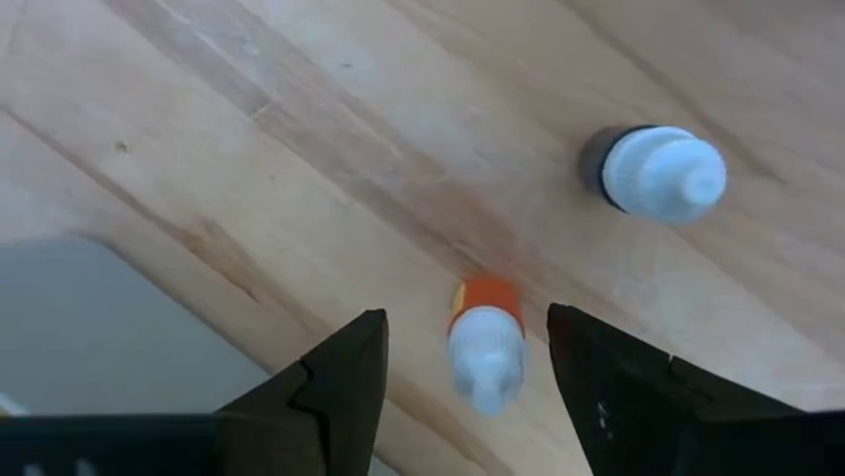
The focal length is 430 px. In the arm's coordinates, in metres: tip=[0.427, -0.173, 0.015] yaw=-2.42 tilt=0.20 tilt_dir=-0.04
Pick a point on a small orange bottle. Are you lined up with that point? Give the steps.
Small orange bottle: pixel (485, 329)
Spot straight below the gripper: (465, 316)
Error right in the image ≈ 0.005 m
Error up in the image ≈ 0.006 m, after correcting for the viewing angle (in raw pixels, the point is below the landing spot)
Image right, in the arm's axes = (cos(yaw), sin(yaw)) = (cos(-2.42), sin(-2.42)) = (-0.751, -0.661)
Image up, in the arm's axes = (-sin(yaw), cos(yaw)) = (0.661, -0.751)
Move = error right × image right + error up × image up = 0.005 × (-0.751, -0.661) + 0.006 × (0.661, -0.751) = (0.000, -0.008) m
Goal = tip + move = (0.427, -0.173) + (0.000, -0.008) = (0.427, -0.181) m
Length of the move = √(0.000² + (-0.008)²) = 0.008 m
Lined up (within 0.02 m)? 0.008 < 0.02, so yes
